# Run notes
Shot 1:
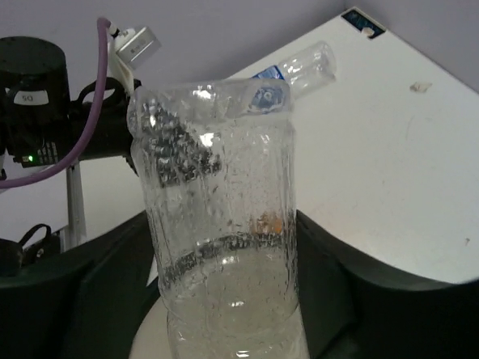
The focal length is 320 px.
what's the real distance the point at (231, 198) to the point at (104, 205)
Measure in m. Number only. 0.555
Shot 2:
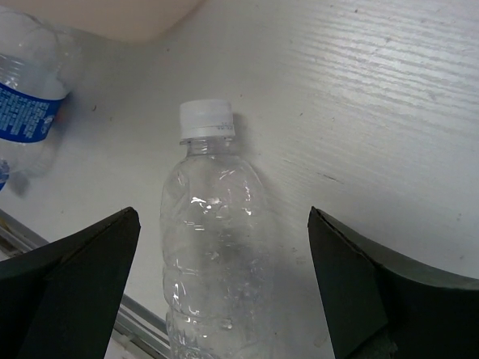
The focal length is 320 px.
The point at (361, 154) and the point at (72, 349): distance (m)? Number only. 0.160
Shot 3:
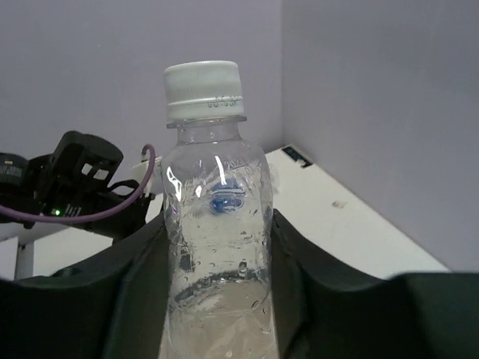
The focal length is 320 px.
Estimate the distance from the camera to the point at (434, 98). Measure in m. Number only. 0.486
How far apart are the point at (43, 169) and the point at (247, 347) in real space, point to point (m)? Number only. 0.355
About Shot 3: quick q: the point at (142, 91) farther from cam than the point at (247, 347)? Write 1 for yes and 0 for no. 1
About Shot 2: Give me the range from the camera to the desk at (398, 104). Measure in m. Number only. 0.169
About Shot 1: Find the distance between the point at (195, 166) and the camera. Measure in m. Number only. 0.126
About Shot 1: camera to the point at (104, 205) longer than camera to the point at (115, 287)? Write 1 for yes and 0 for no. 1
